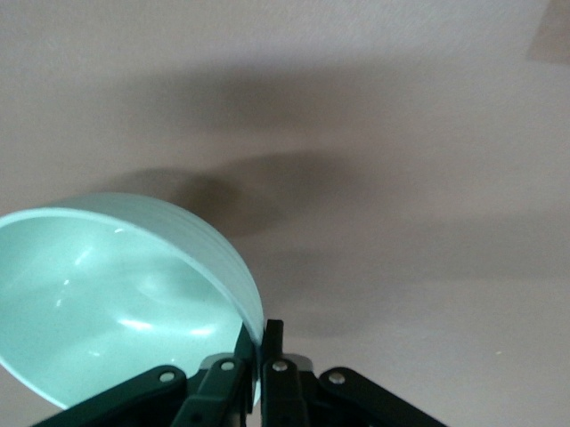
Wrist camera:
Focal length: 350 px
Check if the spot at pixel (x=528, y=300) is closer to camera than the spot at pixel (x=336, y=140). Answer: no
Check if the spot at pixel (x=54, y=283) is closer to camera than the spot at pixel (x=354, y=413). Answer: no
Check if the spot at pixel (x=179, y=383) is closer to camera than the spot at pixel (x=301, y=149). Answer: yes
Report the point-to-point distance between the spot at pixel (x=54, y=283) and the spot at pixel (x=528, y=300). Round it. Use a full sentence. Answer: Between the spot at pixel (x=54, y=283) and the spot at pixel (x=528, y=300), the distance is 27 cm.
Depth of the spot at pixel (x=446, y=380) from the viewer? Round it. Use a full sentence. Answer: The spot at pixel (x=446, y=380) appears at a camera distance of 25 cm.
